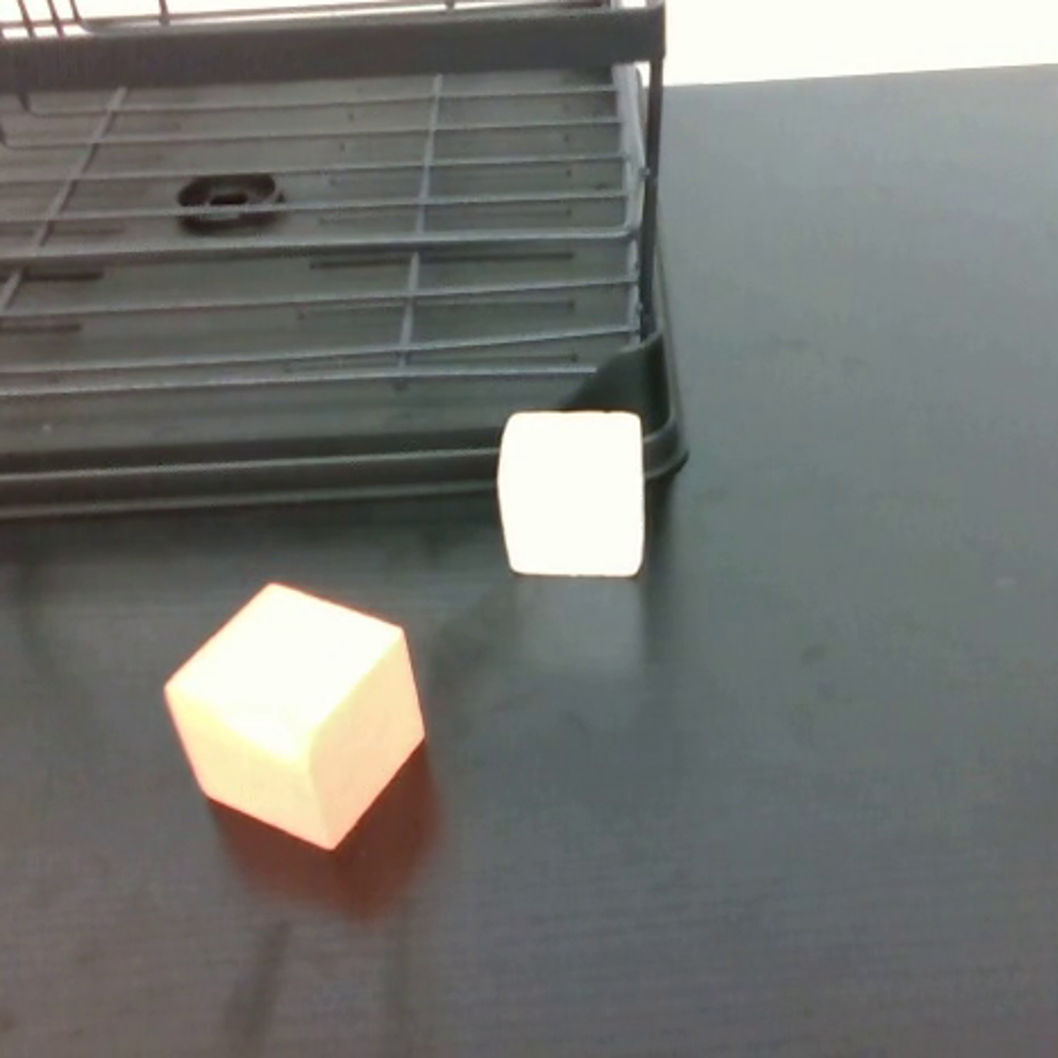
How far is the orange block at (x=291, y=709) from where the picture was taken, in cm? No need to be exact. 30 cm, roughly.
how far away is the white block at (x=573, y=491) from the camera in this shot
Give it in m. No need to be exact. I'd estimate 0.37 m.
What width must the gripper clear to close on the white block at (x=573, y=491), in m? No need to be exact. I'd estimate 0.04 m.
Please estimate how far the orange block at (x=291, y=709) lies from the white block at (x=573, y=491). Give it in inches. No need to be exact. roughly 4 in
